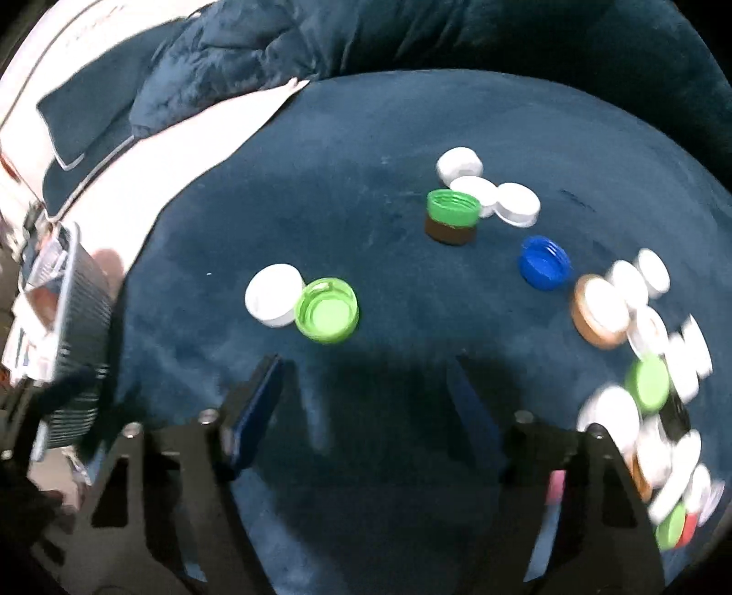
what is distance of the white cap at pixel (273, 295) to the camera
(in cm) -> It's roughly 13.0 cm from the lens.
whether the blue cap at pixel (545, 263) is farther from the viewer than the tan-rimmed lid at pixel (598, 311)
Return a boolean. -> True
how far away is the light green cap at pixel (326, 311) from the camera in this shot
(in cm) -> 12.6 cm, roughly.
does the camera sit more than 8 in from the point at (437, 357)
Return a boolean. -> False
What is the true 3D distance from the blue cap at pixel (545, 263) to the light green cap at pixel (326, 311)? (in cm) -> I get 10.8 cm.
